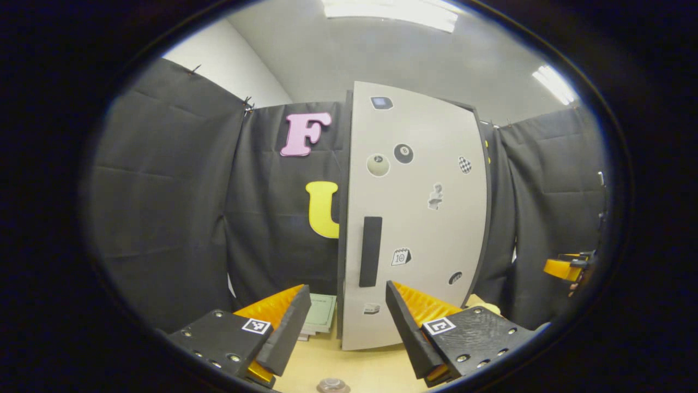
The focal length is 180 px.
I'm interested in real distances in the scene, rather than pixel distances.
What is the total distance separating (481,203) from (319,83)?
3.049 metres

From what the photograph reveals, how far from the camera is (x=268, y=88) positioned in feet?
6.434

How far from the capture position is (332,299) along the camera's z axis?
0.698m

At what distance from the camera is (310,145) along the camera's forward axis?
96.6cm

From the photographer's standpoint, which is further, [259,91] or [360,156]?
[259,91]

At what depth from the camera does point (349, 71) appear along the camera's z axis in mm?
1950

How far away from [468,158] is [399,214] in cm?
25.1

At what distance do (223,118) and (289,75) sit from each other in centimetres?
217.8

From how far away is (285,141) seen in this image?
3.189 ft

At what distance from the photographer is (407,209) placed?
352mm

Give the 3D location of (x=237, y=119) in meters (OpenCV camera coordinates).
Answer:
(-0.763, -0.630, 0.908)

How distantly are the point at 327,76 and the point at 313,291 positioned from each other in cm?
307.9

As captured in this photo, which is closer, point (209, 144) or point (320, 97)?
point (209, 144)

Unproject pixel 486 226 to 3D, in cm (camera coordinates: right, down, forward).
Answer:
(35.4, 7.8, 33.5)

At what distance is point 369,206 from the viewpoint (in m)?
0.352

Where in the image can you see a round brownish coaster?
(332, 385)

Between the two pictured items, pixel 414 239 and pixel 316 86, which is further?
pixel 316 86

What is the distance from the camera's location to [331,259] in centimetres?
85.2
